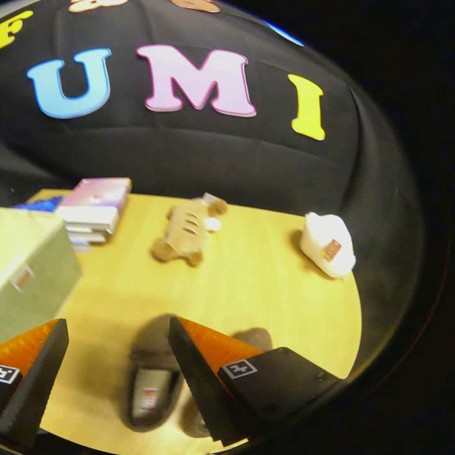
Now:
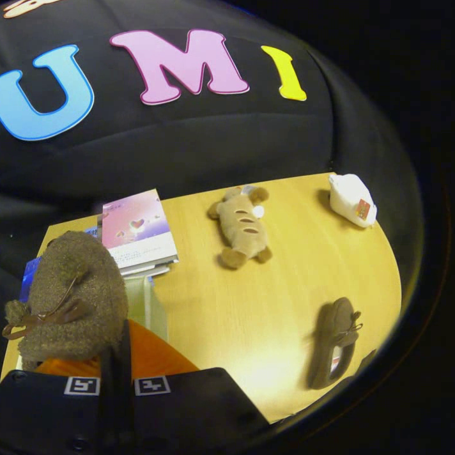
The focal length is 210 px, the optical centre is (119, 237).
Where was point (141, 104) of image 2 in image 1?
[144, 108]
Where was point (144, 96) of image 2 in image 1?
[149, 101]
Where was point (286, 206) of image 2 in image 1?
[250, 232]
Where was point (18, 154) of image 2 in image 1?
[40, 125]
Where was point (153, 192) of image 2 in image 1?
[126, 179]
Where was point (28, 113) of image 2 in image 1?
[57, 95]
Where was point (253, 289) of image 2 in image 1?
[167, 284]
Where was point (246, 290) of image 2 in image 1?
[160, 282]
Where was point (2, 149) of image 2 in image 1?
[30, 118]
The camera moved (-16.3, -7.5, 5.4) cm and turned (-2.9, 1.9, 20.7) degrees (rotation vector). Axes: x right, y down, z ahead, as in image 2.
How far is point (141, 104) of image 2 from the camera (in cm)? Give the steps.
Same point in image 1: (144, 108)
Lens distortion: too large to triangulate
Estimated depth ~ 45.8 cm
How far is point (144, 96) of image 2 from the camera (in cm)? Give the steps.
Same point in image 1: (149, 101)
Lens distortion: too large to triangulate
Estimated depth ~ 43.7 cm
